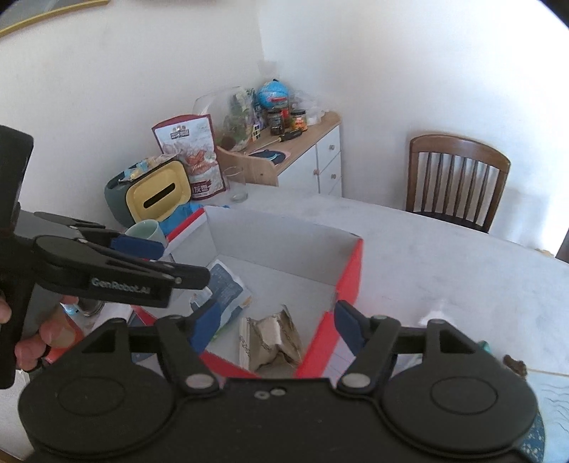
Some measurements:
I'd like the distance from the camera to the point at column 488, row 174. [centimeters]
Around 80.2 centimeters.
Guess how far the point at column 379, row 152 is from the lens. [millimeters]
Around 1087 millimeters.
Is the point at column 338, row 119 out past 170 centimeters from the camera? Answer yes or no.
No.
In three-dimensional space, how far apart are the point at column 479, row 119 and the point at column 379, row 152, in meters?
Around 0.495 meters.
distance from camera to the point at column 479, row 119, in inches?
Around 29.4 inches.
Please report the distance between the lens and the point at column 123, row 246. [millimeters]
Around 203 millimeters.
